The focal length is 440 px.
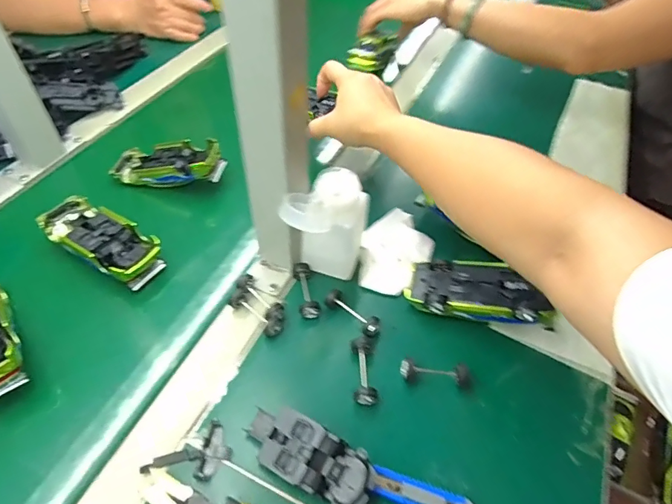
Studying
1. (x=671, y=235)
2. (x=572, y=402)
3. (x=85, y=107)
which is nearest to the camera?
(x=671, y=235)

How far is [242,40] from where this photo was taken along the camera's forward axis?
270 mm

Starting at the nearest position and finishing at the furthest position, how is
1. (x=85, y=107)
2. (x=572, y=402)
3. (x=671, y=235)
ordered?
(x=671, y=235)
(x=572, y=402)
(x=85, y=107)

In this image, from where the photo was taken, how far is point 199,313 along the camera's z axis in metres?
0.438

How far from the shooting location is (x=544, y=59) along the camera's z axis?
60.4cm

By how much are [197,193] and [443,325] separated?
0.324 meters

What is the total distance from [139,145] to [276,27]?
0.395 metres

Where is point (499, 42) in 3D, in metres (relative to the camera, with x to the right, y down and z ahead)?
(0.227, -0.291, 0.620)

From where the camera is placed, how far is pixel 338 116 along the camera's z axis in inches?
18.53

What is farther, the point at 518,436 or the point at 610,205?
the point at 518,436

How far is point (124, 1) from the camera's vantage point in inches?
28.17

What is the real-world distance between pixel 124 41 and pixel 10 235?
0.346m

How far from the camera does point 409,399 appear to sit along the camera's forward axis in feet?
1.227

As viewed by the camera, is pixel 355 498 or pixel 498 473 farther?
pixel 498 473

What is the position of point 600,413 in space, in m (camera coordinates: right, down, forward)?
(0.220, 0.135, 0.374)

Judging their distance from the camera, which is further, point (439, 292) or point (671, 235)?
point (439, 292)

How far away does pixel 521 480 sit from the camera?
340mm

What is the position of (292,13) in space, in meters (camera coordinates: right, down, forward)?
(-0.026, -0.143, 0.264)

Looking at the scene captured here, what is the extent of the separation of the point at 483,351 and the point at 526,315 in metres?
0.051

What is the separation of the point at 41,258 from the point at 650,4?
763mm

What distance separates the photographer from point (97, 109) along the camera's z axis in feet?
1.942

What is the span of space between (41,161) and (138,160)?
0.366 feet

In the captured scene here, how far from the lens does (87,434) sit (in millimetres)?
374
